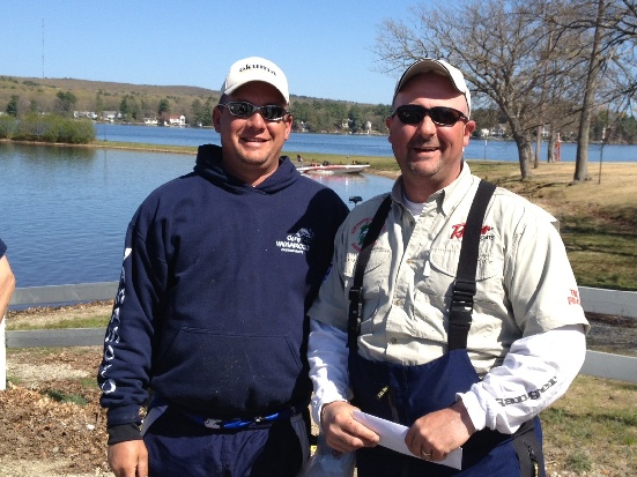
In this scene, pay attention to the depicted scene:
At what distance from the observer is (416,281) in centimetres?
253

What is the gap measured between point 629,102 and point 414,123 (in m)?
18.6

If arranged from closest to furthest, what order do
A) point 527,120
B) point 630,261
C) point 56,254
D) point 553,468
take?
point 553,468, point 630,261, point 56,254, point 527,120

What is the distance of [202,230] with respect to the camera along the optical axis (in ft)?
9.48

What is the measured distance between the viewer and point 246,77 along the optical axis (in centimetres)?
298

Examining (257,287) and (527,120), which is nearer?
(257,287)

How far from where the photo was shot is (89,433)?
5763 mm

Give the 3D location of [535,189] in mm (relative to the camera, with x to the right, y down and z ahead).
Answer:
(9609, -2151, 35226)

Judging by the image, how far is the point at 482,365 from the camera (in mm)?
2442

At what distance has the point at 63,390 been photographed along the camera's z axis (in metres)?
7.23

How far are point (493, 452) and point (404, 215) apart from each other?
82 cm

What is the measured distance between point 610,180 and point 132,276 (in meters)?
35.7

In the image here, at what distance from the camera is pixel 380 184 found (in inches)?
2049

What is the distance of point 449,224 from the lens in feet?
8.42

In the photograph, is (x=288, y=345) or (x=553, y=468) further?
(x=553, y=468)

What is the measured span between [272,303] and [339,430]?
0.55 metres

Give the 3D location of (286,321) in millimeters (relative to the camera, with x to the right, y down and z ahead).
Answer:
(-115, 297, 2874)

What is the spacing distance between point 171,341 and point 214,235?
406 mm

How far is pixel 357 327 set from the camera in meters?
2.66

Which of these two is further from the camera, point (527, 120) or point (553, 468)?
point (527, 120)

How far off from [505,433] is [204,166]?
146cm

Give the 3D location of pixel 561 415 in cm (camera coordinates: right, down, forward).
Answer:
(181, 132, 588)

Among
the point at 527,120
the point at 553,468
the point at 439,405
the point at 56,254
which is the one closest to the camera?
the point at 439,405
